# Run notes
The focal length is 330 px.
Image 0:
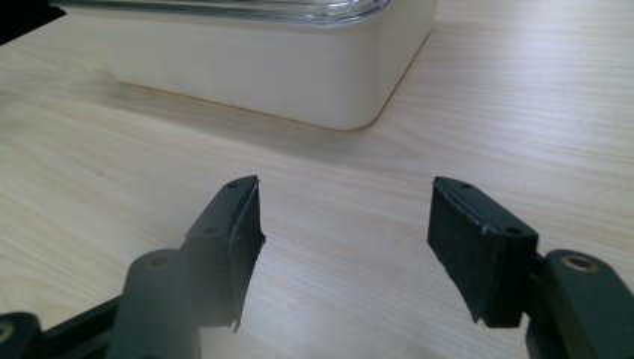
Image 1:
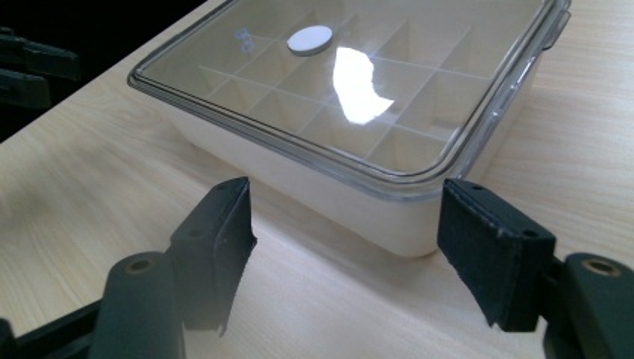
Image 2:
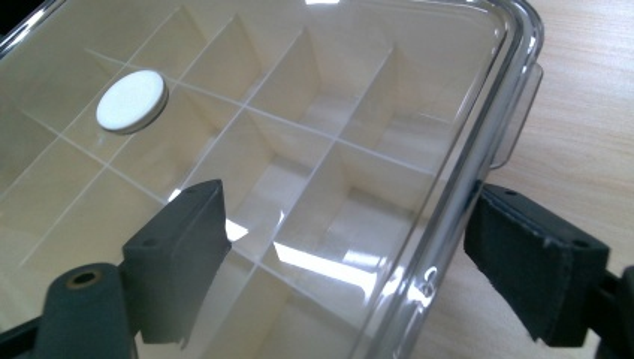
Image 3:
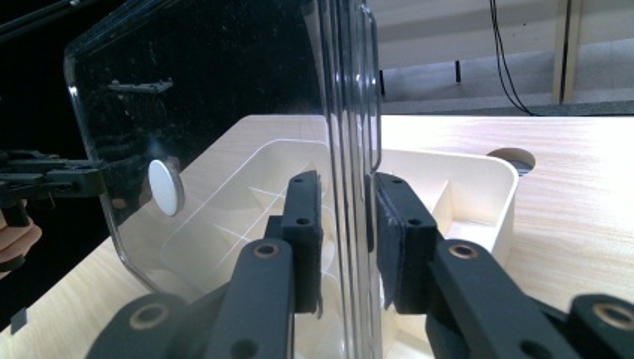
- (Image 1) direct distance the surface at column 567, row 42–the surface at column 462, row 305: 27cm.
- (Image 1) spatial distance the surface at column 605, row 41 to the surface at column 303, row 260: 32cm.
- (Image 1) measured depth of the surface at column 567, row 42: 29cm.
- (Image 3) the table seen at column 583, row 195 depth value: 28cm.
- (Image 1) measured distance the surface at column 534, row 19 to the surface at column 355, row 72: 12cm.
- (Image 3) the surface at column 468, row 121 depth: 42cm.
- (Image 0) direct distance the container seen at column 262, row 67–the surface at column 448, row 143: 13cm.
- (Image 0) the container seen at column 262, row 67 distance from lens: 21cm.
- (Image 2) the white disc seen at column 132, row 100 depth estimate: 15cm.
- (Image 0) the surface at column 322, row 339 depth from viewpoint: 14cm.
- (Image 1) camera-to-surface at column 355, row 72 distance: 26cm.
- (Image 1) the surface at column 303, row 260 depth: 22cm.
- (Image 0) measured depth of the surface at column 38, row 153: 26cm.
